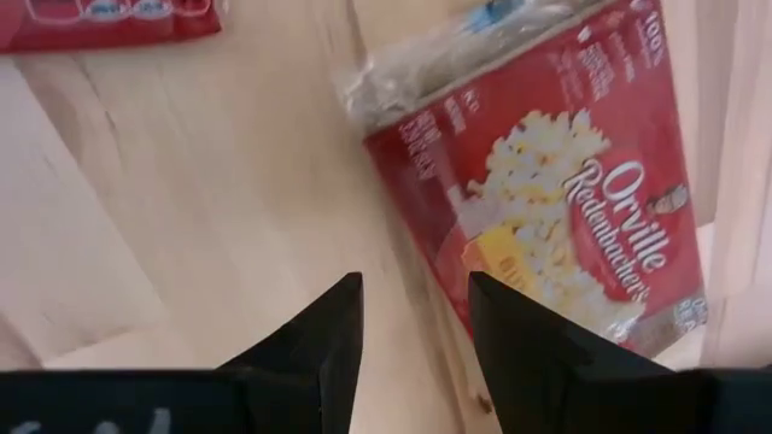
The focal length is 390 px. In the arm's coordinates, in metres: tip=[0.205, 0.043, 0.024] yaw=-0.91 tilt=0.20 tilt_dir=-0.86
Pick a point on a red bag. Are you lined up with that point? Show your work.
Red bag: at (44, 24)
Where the gripper would land: (390, 234)
Gap right in the picture ≈ -0.092 m
Gap up in the picture ≈ 0.068 m
Picture right, in the arm's axes = (cos(yaw), sin(yaw)) = (cos(-0.91), sin(-0.91)) = (0.614, -0.790)
Picture up, in the arm's axes = (-sin(yaw), cos(yaw)) = (0.790, 0.614)
Move = gap right × picture right + gap up × picture up = -0.092 × (0.614, -0.790) + 0.068 × (0.790, 0.614) = (-0.003, 0.114) m
New position = tip + move = (0.205, 0.043) + (-0.003, 0.114) = (0.202, 0.157) m
Distance to move = √((-0.003)² + 0.114²) = 0.114 m
Lined up (within 0.02 m)? 0.114 ≥ 0.02, so no
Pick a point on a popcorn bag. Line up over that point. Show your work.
Popcorn bag: at (519, 115)
Where the gripper would land: (390, 234)
Gap right in the picture ≈ 0.038 m
Gap up in the picture ≈ 0.044 m
Picture right, in the arm's axes = (cos(yaw), sin(yaw)) = (cos(-0.91), sin(-0.91)) = (0.614, -0.790)
Picture up, in the arm's axes = (-sin(yaw), cos(yaw)) = (0.790, 0.614)
Move = gap right × picture right + gap up × picture up = 0.038 × (0.614, -0.790) + 0.044 × (0.790, 0.614) = (0.058, -0.003) m
New position = tip + move = (0.205, 0.043) + (0.058, -0.003) = (0.263, 0.040) m
Distance to move = √(0.058² + (-0.003)²) = 0.058 m
Lined up before the move (within 0.02 m)? 0.058 ≥ 0.02, so no
